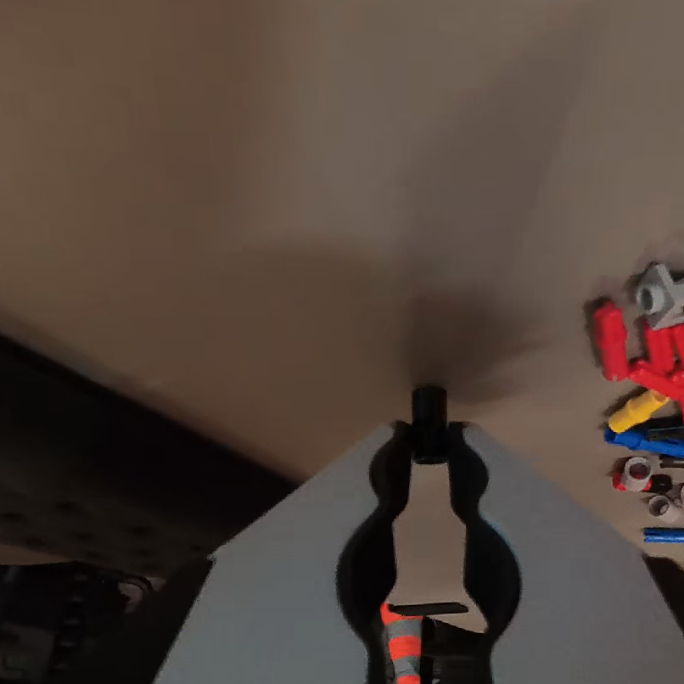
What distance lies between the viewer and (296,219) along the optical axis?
0.370ft

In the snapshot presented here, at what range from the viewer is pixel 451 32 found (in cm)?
8.5

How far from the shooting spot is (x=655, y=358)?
126 mm

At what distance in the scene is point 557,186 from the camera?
0.100 m

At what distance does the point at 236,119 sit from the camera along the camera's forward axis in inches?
3.90

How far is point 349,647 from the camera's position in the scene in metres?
0.075

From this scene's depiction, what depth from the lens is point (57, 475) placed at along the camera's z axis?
0.166 meters

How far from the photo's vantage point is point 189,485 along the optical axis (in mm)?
183

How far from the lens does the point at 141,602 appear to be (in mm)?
87

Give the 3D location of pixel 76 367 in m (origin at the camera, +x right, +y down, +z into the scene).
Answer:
(-0.056, 0.009, 0.162)
